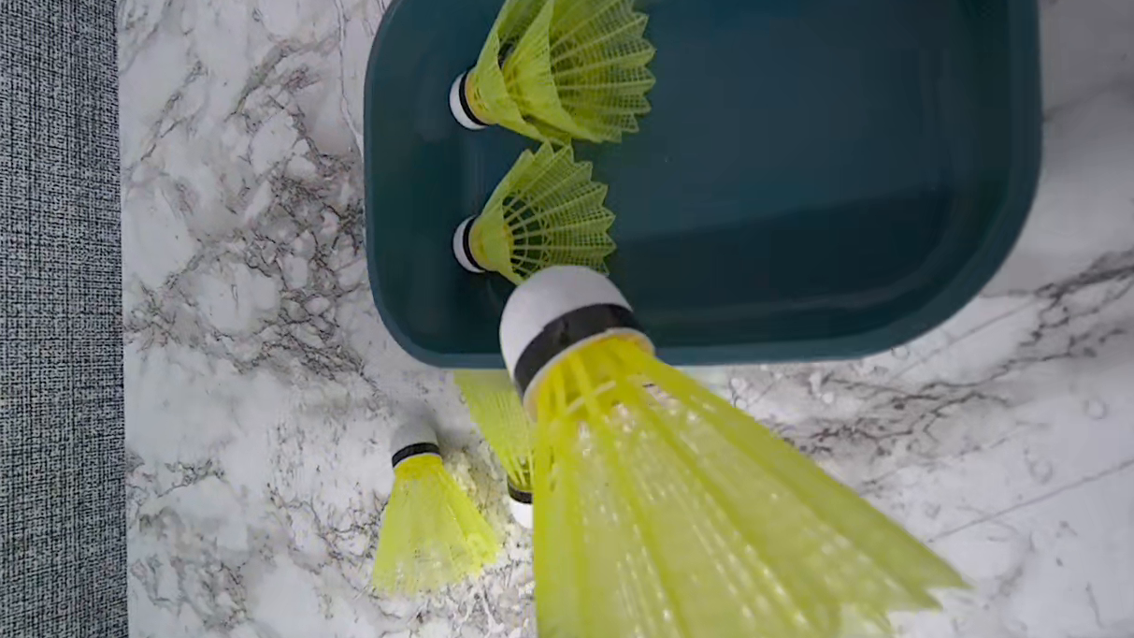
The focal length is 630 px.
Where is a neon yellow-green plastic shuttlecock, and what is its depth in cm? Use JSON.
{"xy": [569, 80], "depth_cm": 26.9}
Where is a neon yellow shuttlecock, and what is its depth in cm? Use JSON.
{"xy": [438, 541], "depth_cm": 29.9}
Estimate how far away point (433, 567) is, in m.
0.301
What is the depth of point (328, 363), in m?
0.417
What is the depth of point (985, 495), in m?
0.208
